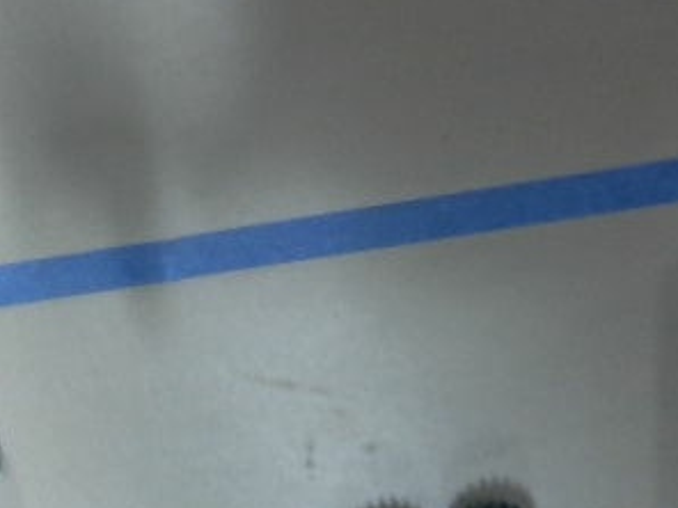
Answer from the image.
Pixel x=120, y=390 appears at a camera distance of 25.5 cm.
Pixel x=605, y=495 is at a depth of 27.2 cm.
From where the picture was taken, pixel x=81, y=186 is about 23.8 cm away.
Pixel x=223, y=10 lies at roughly 22.9 cm from the camera.
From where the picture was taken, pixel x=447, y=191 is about 24.3 cm away.
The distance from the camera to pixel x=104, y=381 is 25.4 cm.
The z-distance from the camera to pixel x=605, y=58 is 23.5 cm.
